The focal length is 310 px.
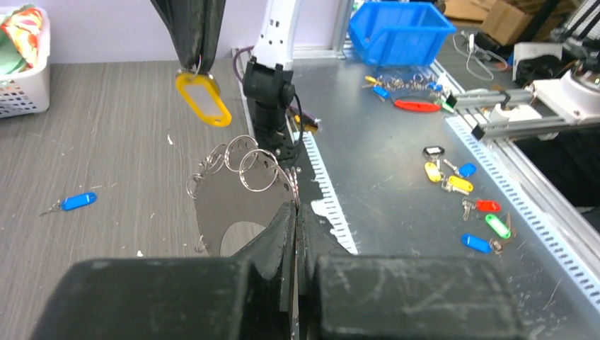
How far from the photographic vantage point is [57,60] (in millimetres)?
705

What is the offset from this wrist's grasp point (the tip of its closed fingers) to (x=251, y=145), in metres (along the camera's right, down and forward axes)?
(-0.025, -0.033, 0.026)

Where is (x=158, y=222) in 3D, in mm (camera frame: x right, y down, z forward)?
(-220, 79, 475)

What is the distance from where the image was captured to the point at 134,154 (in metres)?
0.557

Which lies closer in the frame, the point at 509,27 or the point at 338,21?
the point at 338,21

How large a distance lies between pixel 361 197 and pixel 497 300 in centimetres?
52.7

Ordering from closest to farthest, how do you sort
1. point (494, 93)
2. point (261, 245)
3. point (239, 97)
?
point (261, 245) → point (239, 97) → point (494, 93)

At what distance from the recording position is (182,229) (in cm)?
47.3

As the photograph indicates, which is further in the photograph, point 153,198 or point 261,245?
point 153,198

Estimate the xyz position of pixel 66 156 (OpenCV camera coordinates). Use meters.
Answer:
(-0.413, -0.027, 0.536)

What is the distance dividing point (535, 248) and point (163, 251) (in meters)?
0.613

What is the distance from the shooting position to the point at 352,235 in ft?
1.634

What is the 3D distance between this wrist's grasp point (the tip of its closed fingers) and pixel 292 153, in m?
0.445

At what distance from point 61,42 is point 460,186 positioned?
915 millimetres

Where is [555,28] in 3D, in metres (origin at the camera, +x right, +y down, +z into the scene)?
(2.505, -1.401, 2.962)

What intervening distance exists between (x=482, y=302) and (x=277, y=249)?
2.44 inches

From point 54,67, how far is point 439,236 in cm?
88.6

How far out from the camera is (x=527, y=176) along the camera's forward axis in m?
0.640

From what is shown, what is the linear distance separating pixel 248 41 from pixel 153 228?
564 millimetres

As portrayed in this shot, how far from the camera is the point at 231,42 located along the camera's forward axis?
80.5 cm

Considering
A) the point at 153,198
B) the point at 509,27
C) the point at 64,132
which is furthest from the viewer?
the point at 509,27

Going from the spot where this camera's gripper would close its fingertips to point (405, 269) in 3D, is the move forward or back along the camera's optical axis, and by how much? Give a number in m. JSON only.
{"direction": "back", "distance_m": 0.116}

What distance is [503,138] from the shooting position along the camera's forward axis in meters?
0.709

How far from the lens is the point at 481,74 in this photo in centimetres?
261.1

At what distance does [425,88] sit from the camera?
0.797 m

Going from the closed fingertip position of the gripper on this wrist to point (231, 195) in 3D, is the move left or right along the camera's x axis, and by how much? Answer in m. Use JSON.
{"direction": "left", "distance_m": 0.040}

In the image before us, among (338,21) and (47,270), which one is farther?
(338,21)
